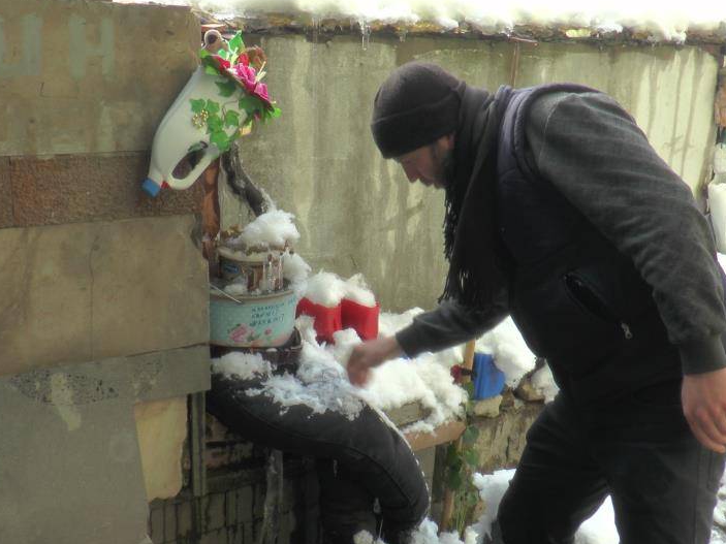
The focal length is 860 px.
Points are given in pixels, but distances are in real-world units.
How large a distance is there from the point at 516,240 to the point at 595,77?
106 inches

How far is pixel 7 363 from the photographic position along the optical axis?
2.72 metres

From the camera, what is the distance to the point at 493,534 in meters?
3.60

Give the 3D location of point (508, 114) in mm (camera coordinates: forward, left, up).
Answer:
(2434, -413, 448)

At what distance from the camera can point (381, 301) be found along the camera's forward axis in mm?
4422

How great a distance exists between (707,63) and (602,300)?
12.1ft

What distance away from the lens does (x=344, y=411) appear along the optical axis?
10.6ft

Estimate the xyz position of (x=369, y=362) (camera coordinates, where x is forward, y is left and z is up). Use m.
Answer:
(3.07, -0.02, -0.32)

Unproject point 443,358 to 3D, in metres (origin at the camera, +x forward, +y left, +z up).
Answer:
(4.33, -0.40, -0.43)

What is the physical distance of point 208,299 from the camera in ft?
10.1

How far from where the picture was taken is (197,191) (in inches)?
117

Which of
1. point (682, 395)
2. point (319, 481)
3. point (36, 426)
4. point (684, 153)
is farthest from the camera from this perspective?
point (684, 153)

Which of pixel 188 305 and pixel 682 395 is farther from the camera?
pixel 188 305

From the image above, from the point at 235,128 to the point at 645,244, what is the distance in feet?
4.62

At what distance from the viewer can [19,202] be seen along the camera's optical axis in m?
2.62

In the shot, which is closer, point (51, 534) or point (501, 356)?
point (51, 534)

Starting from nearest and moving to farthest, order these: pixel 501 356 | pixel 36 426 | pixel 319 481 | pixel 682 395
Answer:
pixel 682 395, pixel 36 426, pixel 319 481, pixel 501 356

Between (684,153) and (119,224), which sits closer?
(119,224)

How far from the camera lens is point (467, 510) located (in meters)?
4.48

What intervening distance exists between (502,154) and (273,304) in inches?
46.1

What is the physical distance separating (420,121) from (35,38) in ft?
3.76

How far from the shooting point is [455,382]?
172 inches

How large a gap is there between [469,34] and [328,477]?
2226 millimetres
